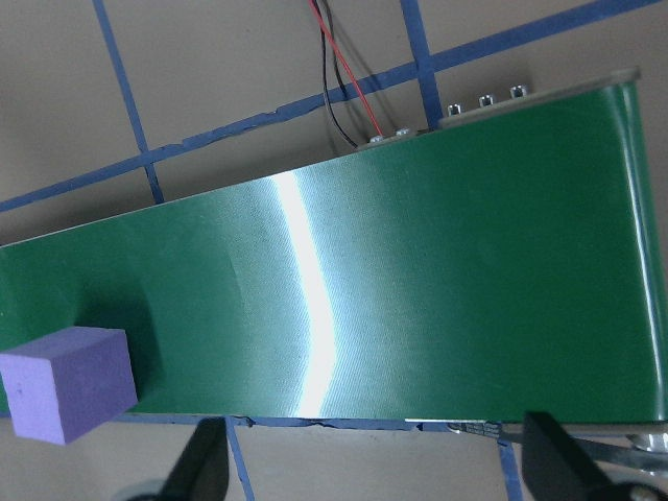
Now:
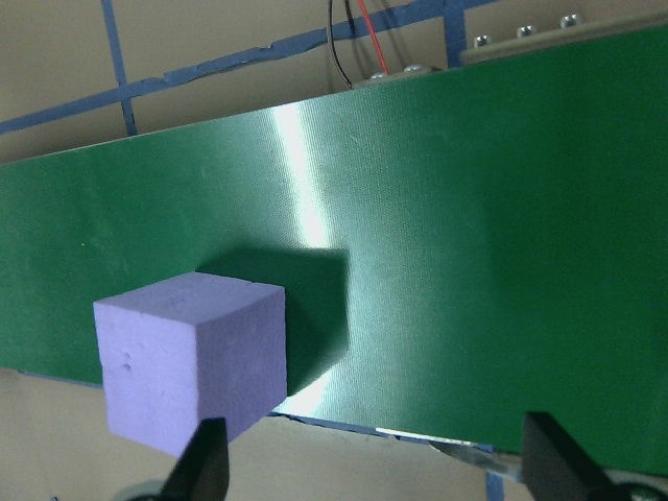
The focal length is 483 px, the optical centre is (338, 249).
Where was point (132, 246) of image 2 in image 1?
[178, 293]
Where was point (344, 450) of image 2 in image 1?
[375, 447]
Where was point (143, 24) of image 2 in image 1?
[160, 100]
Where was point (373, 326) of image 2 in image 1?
[393, 335]
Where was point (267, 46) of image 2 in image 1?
[272, 111]
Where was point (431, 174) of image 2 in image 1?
[427, 212]
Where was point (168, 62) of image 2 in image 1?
[185, 130]
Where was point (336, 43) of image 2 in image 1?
[332, 105]
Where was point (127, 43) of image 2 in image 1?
[146, 116]
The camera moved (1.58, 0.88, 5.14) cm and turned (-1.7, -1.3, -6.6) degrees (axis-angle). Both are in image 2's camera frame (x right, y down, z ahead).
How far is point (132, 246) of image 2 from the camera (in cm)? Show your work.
Same point in image 1: (178, 293)
Lens distortion: small
With the camera's turn undone = (178, 293) rotated by (1.7, 1.3, 6.6) degrees = (187, 260)
Shift in x = 187 - 132 = 55 px
Pixels from centre = 187 - 338 = -151 px
Depth = (focal length * move right - pixels from centre * move ahead) / shift = (483 * 1.58 - (-151) * 5.14) / 55 = (763.14 - (-776.14)) / 55 = 1539.28 / 55 = 28.0 cm
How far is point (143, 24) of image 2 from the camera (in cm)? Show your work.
Same point in image 1: (160, 100)
Lens distortion: small
With the camera's turn undone = (160, 100) rotated by (1.7, 1.3, 6.6) degrees = (190, 66)
Shift in x = 190 - 143 = 47 px
Pixels from centre = 190 - 338 = -148 px
Depth = (focal length * move right - pixels from centre * move ahead) / shift = (483 * 1.58 - (-148) * 5.14) / 47 = (763.14 - (-760.72)) / 47 = 1523.86 / 47 = 32.4 cm
